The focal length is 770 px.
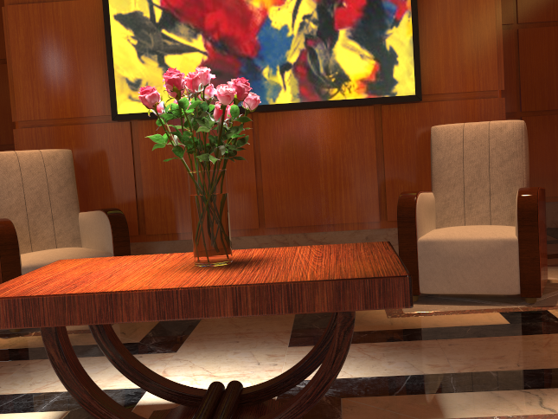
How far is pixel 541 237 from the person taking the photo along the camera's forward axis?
3.95 meters

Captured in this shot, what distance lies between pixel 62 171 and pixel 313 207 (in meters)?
1.58

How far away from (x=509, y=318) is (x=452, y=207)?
926 mm

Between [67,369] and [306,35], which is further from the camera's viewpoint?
[306,35]

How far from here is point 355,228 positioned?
16.5 feet

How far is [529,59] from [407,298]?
5.63 m

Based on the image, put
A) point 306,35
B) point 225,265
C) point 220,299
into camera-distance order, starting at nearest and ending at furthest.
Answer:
point 220,299, point 225,265, point 306,35

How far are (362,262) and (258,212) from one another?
9.50ft

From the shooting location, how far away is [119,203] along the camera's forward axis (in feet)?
16.7

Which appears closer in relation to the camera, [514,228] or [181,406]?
[181,406]

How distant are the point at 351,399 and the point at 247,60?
2812mm

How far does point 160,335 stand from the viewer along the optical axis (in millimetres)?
3796

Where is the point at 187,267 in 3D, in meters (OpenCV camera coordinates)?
(-0.28, 0.17, 2.34)

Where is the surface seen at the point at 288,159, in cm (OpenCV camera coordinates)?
(6, -32, 500)

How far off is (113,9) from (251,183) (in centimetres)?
142

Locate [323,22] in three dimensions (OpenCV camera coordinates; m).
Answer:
(0.29, -1.19, 4.85)

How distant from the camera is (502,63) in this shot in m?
4.89

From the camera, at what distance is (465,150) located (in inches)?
173

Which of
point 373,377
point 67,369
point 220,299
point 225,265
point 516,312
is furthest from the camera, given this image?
point 516,312

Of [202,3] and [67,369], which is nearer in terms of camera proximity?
[67,369]

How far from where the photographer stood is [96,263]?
8.38 ft

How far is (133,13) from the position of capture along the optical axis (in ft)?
16.2

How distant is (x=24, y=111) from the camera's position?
509 cm
